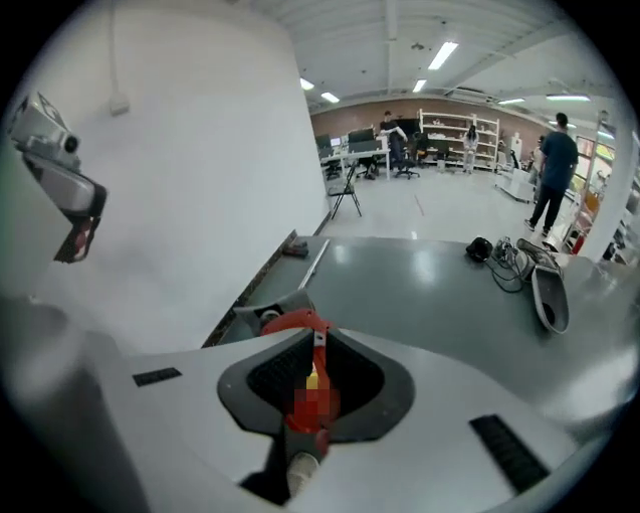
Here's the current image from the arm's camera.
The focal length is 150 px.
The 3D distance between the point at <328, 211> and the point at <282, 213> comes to 3.8 feet.
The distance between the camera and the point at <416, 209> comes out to 6.9 feet.
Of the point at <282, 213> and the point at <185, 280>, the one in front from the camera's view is the point at <185, 280>.
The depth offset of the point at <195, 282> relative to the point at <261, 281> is -1.6 feet.
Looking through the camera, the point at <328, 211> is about 7.7 feet away.
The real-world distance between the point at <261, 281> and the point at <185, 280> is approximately 1.9 feet.
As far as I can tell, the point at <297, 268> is 3.9 feet from the camera.
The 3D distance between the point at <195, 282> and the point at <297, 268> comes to 2.4 feet.
